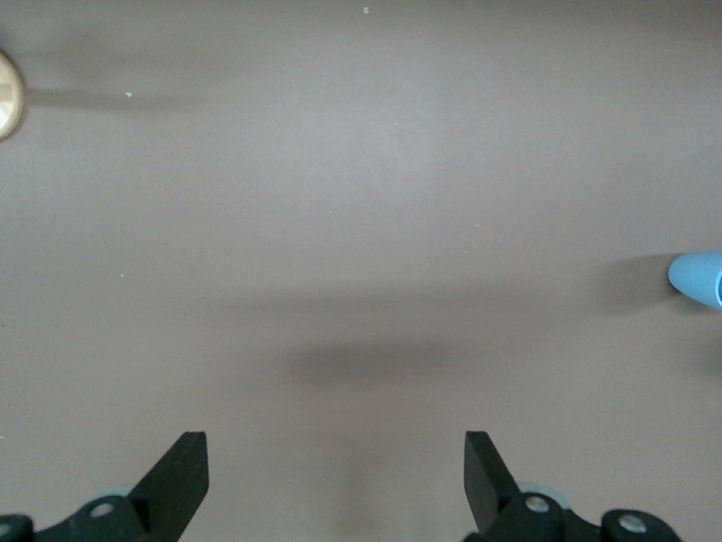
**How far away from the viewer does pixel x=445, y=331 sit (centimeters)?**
62.6

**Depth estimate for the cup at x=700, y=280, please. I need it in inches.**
21.4

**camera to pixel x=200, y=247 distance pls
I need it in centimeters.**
60.6

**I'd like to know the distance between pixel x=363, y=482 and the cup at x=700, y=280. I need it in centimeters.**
53.3

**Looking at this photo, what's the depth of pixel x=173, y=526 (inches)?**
5.0

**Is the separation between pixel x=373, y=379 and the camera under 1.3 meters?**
Yes

